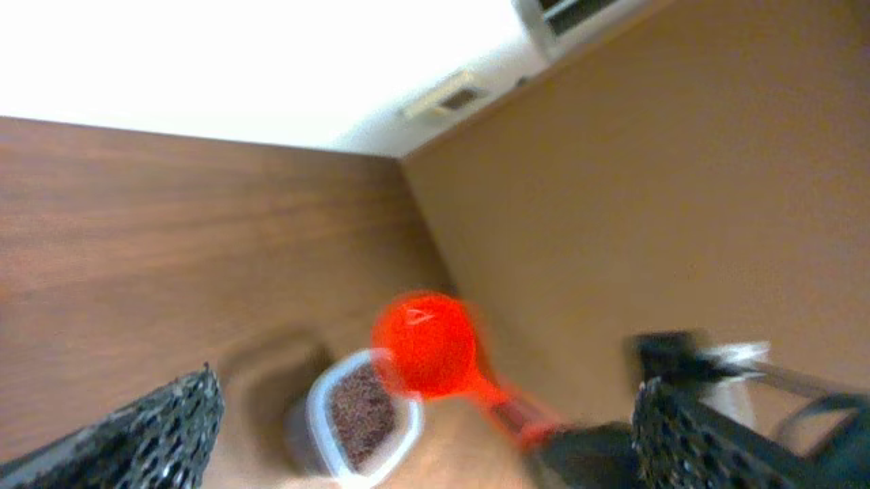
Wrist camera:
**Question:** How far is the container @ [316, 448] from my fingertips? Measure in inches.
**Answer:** 14.9 inches

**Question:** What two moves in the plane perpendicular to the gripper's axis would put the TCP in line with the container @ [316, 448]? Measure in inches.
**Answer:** left: 4.5 inches, down: 11.3 inches

